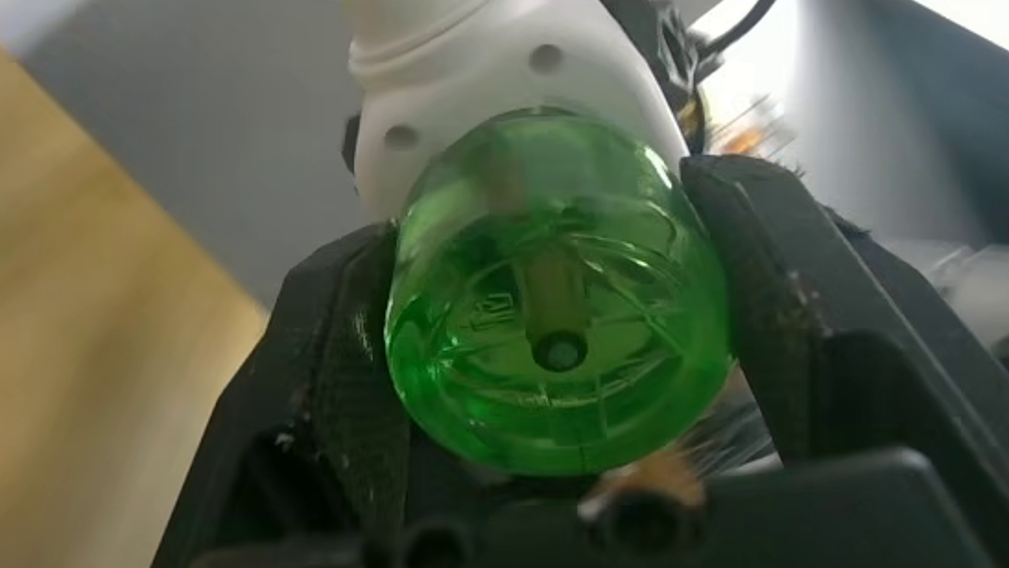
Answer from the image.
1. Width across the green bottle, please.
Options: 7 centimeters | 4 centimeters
4 centimeters
